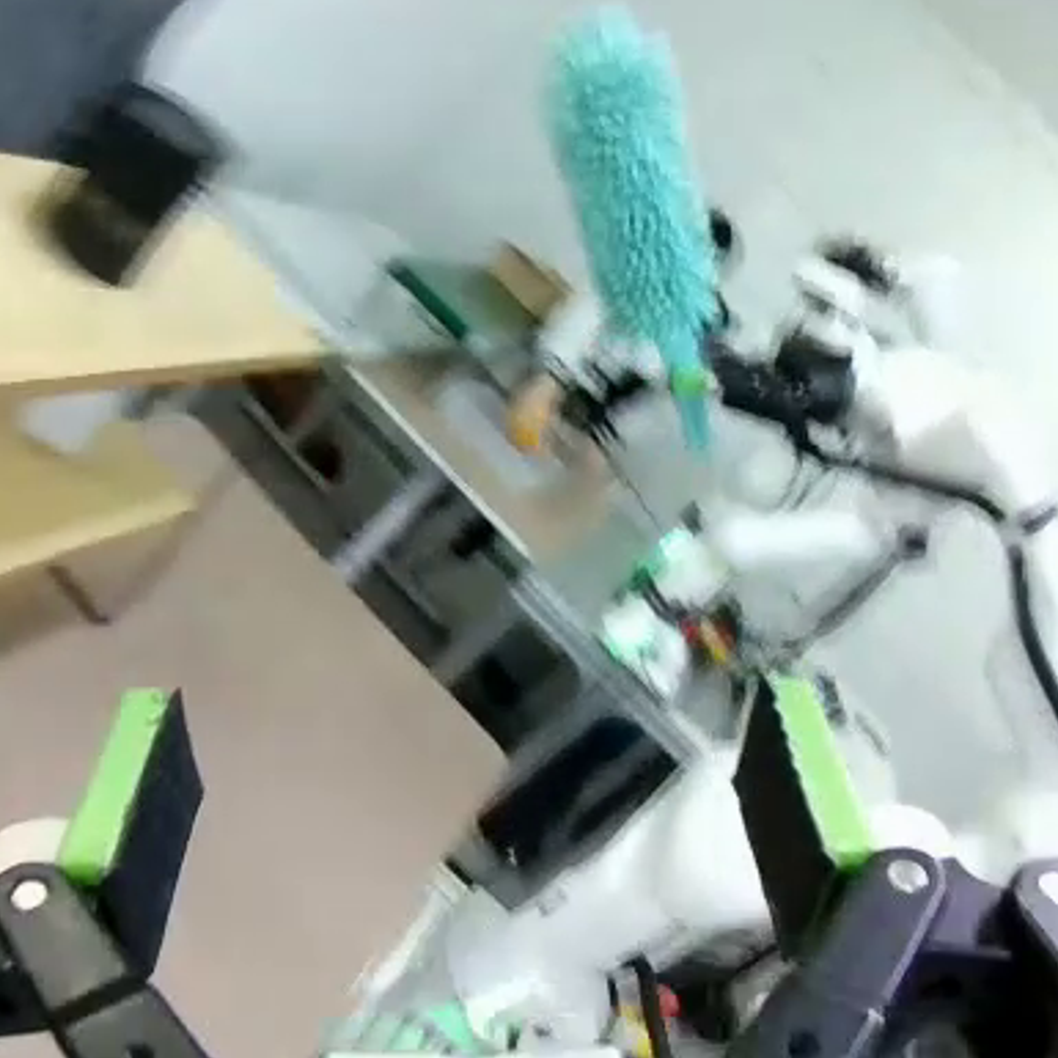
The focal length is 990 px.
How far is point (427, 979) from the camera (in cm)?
106.3
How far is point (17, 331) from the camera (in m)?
0.470
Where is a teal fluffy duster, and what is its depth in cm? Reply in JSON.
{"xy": [616, 125], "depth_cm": 70.1}
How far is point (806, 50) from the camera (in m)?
3.558
